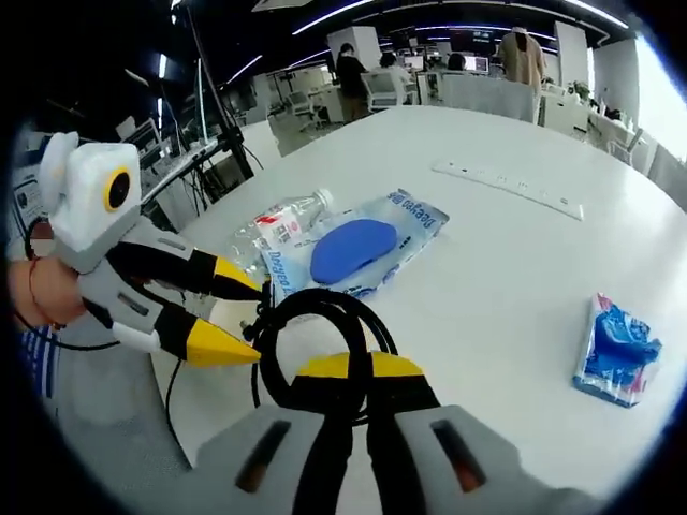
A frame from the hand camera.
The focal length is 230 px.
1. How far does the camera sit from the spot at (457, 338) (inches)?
Approx. 6.8 inches
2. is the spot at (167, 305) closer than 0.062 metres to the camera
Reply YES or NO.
NO
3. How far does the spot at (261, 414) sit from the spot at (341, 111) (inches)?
Approx. 175.7 inches
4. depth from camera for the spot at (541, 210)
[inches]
Approx. 9.9 inches
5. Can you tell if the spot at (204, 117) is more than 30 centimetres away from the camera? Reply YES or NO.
YES
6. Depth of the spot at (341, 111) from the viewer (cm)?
Approx. 363.8 centimetres
